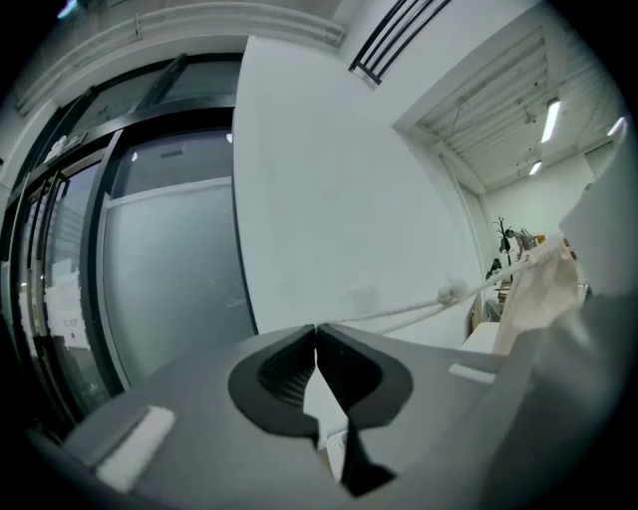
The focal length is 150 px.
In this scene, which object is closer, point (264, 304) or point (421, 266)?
point (264, 304)

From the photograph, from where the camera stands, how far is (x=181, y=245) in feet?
1.938

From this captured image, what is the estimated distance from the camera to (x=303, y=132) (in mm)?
567

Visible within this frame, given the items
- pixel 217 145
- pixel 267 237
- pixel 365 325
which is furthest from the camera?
pixel 217 145

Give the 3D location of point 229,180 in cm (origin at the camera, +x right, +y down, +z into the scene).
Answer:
(-47.9, -39.9, 73.4)

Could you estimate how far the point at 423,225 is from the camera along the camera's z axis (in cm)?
76.8

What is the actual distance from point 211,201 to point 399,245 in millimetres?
963

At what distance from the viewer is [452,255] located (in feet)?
2.899

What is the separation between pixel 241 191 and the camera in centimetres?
41.8

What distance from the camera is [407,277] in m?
0.621

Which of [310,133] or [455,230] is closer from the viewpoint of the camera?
[310,133]

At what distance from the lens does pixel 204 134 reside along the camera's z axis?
74.4 cm

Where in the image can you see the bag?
(533, 291)

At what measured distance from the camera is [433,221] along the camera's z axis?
84.0 cm

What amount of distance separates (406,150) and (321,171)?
3.042 feet

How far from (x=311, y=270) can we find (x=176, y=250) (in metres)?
0.672

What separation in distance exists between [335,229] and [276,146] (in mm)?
392

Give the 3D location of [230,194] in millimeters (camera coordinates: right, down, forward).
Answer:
(-457, -308, 724)
